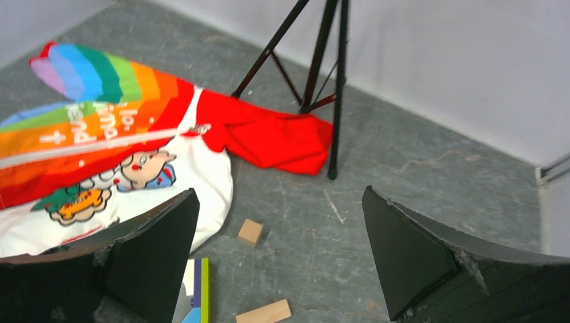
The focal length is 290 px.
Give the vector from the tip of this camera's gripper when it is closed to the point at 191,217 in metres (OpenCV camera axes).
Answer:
(-0.042, 0.009, -0.013)

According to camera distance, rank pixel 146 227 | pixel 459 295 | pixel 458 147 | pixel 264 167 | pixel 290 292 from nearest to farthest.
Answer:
pixel 459 295 < pixel 146 227 < pixel 290 292 < pixel 264 167 < pixel 458 147

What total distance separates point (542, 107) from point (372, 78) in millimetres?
326

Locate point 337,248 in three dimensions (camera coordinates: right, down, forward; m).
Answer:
(0.088, 0.142, 0.478)

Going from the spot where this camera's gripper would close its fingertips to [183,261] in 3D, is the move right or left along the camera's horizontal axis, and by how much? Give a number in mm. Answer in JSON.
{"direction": "left", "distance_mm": 42}

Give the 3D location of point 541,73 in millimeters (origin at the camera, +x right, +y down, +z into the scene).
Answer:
(460, -158, 514)

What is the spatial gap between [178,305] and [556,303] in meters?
0.44

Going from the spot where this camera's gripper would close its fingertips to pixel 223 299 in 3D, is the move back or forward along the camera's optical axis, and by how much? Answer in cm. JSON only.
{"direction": "forward", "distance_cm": 27.0}

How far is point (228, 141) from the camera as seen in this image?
0.53 meters

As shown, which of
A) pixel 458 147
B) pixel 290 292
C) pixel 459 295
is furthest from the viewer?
pixel 458 147

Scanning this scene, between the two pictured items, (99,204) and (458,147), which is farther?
(458,147)

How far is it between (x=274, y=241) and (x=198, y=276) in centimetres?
12.8

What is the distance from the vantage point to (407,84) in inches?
25.43

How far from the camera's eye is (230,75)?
65.9 cm

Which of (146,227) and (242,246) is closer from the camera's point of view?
(146,227)

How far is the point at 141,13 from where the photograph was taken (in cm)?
73.9

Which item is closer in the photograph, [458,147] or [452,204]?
[452,204]

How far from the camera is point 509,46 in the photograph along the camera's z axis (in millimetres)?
506

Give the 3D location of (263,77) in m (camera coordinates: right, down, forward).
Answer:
(-0.045, -0.195, 0.668)

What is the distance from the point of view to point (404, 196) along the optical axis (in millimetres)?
544

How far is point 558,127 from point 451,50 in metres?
0.26

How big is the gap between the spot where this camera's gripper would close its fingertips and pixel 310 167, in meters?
0.37

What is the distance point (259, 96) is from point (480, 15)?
429 mm

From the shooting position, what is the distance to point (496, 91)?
0.57 metres

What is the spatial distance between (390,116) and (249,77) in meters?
0.33

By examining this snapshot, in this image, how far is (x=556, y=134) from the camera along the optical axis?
576 mm

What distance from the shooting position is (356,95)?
2.208 ft
